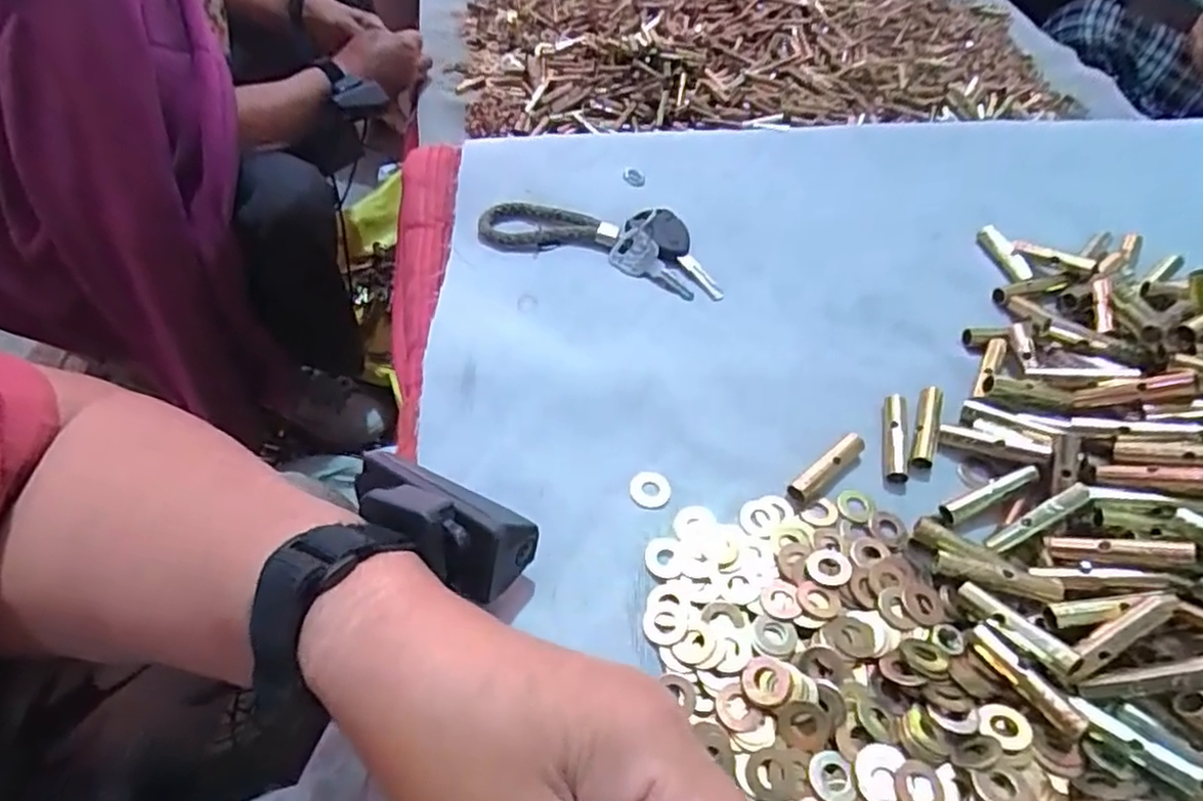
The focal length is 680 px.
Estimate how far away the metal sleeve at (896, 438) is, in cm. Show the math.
Endpoints: (895, 393), (895, 483)
Real size ≈ 4.1 cm
Apparent size = 483 − 393 = 90 px
Depth = focal length × real size ÷ apparent size = 680 × 4.1 ÷ 90 = 31.0 cm
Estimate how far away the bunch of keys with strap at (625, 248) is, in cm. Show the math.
Endpoints: (477, 228), (723, 292)
Real size ≈ 14.3 cm
Apparent size = √((723 − 477)² + (292 − 228)²) = 254 px
Depth = focal length × real size ÷ apparent size = 680 × 14.3 ÷ 254 = 38.3 cm
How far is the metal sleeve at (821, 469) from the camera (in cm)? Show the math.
Endpoints: (791, 501), (862, 438)
Real size ≈ 4.2 cm
Apparent size = √((862 − 791)² + (501 − 438)²) = 95 px
Depth = focal length × real size ÷ apparent size = 680 × 4.2 ÷ 95 = 30.1 cm
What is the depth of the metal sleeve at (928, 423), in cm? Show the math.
Endpoints: (933, 386), (921, 469)
Real size ≈ 3.9 cm
Apparent size = √((933 − 921)² + (469 − 386)²) = 84 px
Depth = focal length × real size ÷ apparent size = 680 × 3.9 ÷ 84 = 31.6 cm
